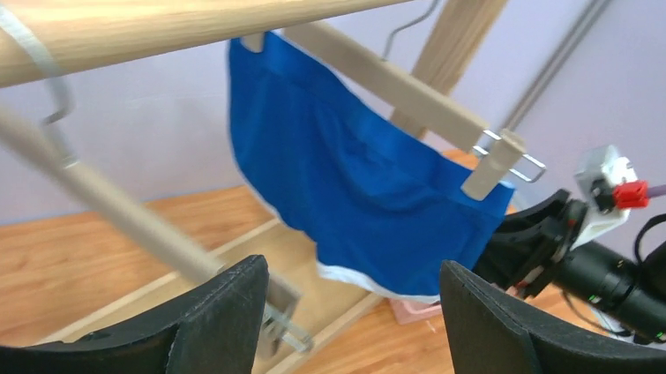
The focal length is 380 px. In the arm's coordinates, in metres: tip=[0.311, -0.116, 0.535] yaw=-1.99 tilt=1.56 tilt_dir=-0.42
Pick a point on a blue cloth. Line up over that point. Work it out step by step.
Blue cloth: pixel (358, 185)
Where the gripper would land: below the image
Offset right in the image ≈ 0.034 m
Offset up in the image ≈ 0.179 m
Image right, in the arm's axes = (cos(yaw), sin(yaw)) = (cos(-1.99), sin(-1.99)) = (-0.407, -0.913)
Image up, in the arm's axes = (-sin(yaw), cos(yaw)) = (0.913, -0.407)
Move = offset right × image right + offset up × image up = 0.034 × (-0.407, -0.913) + 0.179 × (0.913, -0.407) = (0.150, -0.104) m
New position = tip + move = (0.311, -0.116) + (0.150, -0.104) = (0.461, -0.220) m
Length of the move = √(0.150² + (-0.104)²) = 0.183 m
Lined up before the move (within 0.02 m)? 0.183 ≥ 0.02, so no
